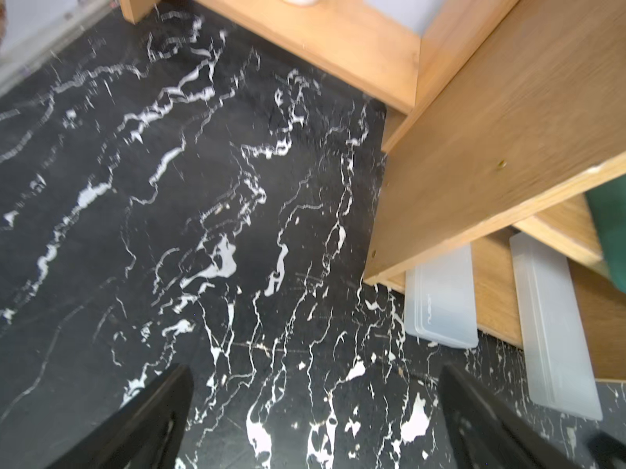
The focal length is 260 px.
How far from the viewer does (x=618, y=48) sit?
11.8cm

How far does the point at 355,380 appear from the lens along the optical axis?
252 mm

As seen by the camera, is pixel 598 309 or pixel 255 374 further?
pixel 598 309

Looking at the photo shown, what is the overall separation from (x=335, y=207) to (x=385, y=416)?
20.7cm

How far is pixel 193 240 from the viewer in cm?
25.0

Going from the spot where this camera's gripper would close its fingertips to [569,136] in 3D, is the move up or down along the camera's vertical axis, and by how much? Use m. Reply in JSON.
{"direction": "up", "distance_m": 0.093}

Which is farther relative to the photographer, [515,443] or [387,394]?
[387,394]

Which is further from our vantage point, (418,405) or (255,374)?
(418,405)

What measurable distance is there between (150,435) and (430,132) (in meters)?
0.31

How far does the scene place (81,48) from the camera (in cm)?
28.2

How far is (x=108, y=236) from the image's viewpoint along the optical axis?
0.23 m

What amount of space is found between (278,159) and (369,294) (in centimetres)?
18.2

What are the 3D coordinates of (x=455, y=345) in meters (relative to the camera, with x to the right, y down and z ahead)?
(0.142, 0.103, 0.261)

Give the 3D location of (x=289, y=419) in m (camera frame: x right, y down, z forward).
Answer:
(-0.019, 0.146, 0.224)

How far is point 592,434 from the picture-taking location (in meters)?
0.32

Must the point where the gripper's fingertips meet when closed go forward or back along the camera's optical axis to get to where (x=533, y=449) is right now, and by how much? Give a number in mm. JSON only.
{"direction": "back", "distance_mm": 38}

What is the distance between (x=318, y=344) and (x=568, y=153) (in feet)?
0.73

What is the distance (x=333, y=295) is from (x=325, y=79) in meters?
0.31

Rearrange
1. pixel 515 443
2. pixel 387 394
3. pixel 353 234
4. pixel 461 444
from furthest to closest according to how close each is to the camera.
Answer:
pixel 353 234, pixel 387 394, pixel 461 444, pixel 515 443

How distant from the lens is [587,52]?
0.436ft

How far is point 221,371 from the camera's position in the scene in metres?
0.22

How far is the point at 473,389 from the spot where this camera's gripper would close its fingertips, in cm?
5.0

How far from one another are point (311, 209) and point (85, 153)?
222 mm

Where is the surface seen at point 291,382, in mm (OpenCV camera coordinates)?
(-19, 122, 234)

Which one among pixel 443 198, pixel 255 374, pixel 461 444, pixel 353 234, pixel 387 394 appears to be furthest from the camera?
pixel 353 234

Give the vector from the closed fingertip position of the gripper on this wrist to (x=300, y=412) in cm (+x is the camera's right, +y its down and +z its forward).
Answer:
(-1.2, 9.5, 13.2)

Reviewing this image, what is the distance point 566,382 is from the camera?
0.28 meters
